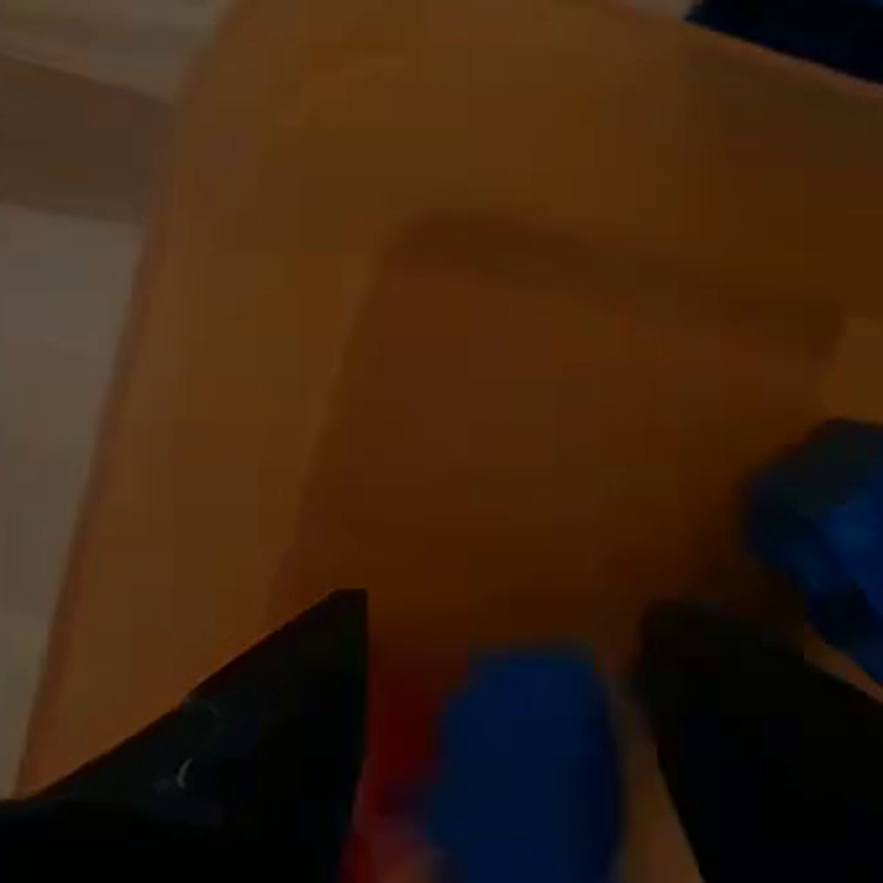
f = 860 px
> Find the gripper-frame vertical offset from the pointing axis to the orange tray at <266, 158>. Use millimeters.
It's 55 millimeters up in the gripper's frame.
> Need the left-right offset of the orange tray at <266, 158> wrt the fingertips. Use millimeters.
38 millimeters to the left, roughly.
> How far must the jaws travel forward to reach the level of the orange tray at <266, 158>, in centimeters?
5.6 centimeters more.
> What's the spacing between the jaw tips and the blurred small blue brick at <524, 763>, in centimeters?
I'd put it at 1.7 centimeters.
